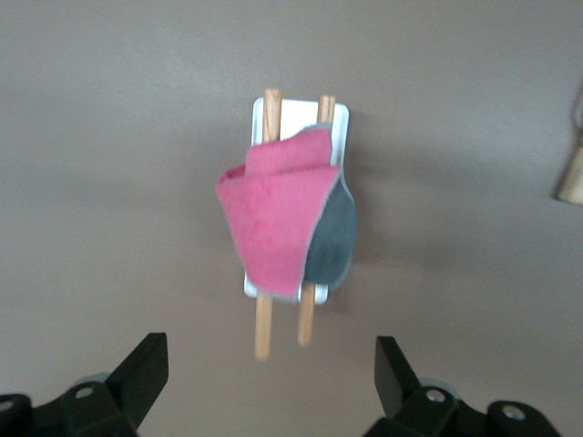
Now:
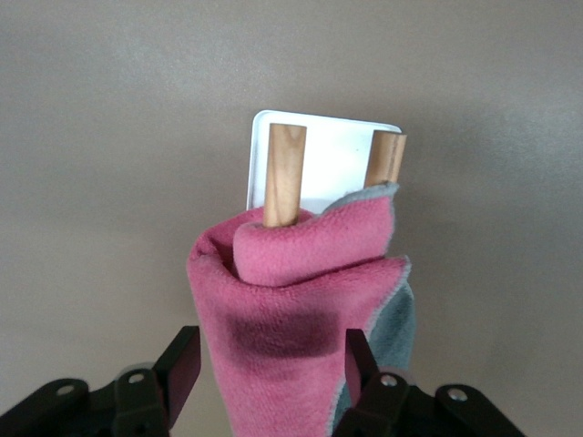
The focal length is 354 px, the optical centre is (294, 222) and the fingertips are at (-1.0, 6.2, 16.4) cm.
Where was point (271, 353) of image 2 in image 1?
[267, 213]
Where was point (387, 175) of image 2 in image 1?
[326, 118]
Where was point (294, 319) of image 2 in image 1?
[280, 192]
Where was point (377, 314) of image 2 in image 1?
[326, 197]
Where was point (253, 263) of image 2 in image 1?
[257, 162]
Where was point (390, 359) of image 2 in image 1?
[340, 237]
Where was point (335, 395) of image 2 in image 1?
[305, 249]
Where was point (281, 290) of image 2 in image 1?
[271, 176]
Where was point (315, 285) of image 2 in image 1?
[289, 174]
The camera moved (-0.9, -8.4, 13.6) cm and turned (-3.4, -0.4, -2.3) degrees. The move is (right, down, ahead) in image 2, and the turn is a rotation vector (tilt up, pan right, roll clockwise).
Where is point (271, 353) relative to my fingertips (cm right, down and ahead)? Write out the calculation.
In image 1: (267, 213)
Lens distortion: small
Without the rotation = (267, 213) rotated by (3.4, 0.4, 2.3) degrees = (270, 191)
Parallax in y = 191 - 353 = -162 px
Pixels from centre = 191 - 222 = -31 px
Depth = (focal length · move down - pixels from centre · move ahead) / parallax = (354 · (-8.4) - (-31) · 13.6) / (-162) = (-2973.6 - (-421.6)) / (-162) = -2552 / (-162) = 15.8 cm
Right of the camera = (x - centre x) · depth / focal length = (271 - 294) · 15.8 / 354 = -1.0 cm
Down from the camera = (y - centre y) · depth / focal length = (353 - 222) · 15.8 / 354 = 5.8 cm
Offset = (right, down, depth) - fingertips = (-1.0, 5.8, 15.8) - (-1.0, 6.2, 16.4) = (0.0, -0.4, -0.6) cm
If I closed now, would that point be between the fingertips? yes
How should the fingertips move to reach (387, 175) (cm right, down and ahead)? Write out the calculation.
In image 1: (326, 118)
Lens distortion: small
Without the rotation = (326, 118) rotated by (3.4, 0.4, 2.3) degrees = (334, 96)
Parallax in y = 96 - 175 = -79 px
Pixels from centre = 96 - 222 = -126 px
Depth = (focal length · move down - pixels from centre · move ahead) / parallax = (354 · (-8.4) - (-126) · 13.6) / (-79) = (-2973.6 - (-1713.6)) / (-79) = -1260 / (-79) = 15.9 cm
Right of the camera = (x - centre x) · depth / focal length = (387 - 294) · 15.9 / 354 = 4.2 cm
Down from the camera = (y - centre y) · depth / focal length = (175 - 222) · 15.9 / 354 = -2.1 cm
Offset = (right, down, depth) - fingertips = (4.2, -2.1, 15.9) - (-1.0, 6.2, 16.4) = (5.2, -8.3, -0.5) cm
If I closed now, would that point be between the fingertips? no
